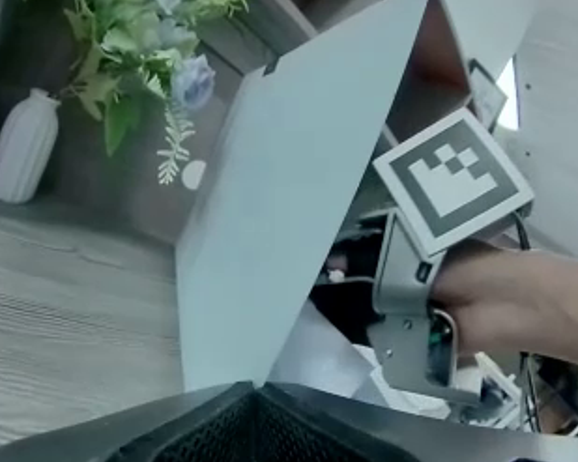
**distance point (72, 395) and point (81, 42)
[A] 29 cm [B] 53 cm**
[A] 29 cm

**Estimate the distance between the camera and point (72, 395).
[A] 7 cm [B] 13 cm**
[B] 13 cm

**For point (438, 10) and point (462, 296), how much farther from the camera is the first?
[A] 20 cm [B] 37 cm [C] 67 cm [D] 124 cm**
[A] 20 cm

**which one closer to camera, point (64, 232) or point (81, 42)?
[A] point (81, 42) [B] point (64, 232)**
[A] point (81, 42)

